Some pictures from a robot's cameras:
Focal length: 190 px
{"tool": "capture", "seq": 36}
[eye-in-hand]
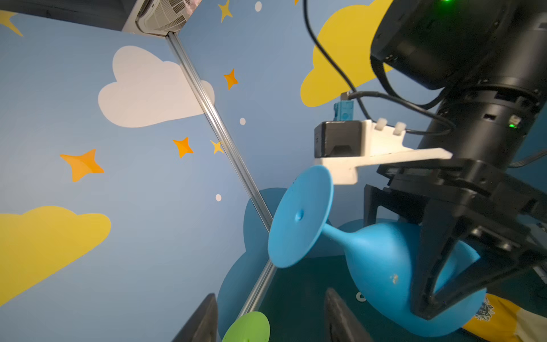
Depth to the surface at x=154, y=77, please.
About 58 cm from the camera.

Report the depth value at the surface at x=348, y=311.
The surface at x=348, y=311 sits about 8 cm away.

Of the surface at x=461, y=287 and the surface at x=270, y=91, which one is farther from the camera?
It would be the surface at x=270, y=91.

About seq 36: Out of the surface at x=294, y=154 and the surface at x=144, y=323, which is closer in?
The surface at x=144, y=323, it seems.

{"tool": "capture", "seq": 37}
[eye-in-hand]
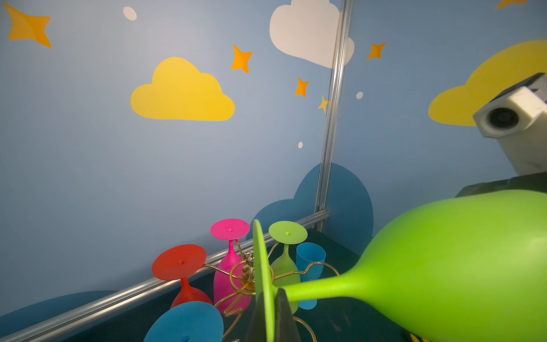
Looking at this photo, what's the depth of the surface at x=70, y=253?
Maybe 43 cm.

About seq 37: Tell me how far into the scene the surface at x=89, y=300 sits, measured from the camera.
Looks like 47 cm.

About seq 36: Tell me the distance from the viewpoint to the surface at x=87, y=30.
The camera is 47 cm from the surface at x=87, y=30.

